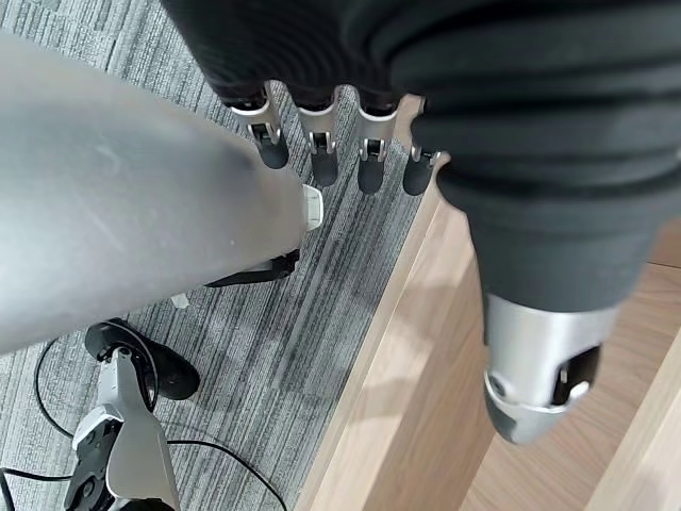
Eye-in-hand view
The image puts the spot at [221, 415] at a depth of 610mm.
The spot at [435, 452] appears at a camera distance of 679mm.
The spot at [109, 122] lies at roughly 84mm from the camera.
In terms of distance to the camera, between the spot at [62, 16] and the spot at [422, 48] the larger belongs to the spot at [62, 16].
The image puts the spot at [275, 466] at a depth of 659mm.
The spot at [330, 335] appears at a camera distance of 630mm.
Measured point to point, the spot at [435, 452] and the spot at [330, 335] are 325mm apart.
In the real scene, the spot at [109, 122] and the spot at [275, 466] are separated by 713mm, point to point.
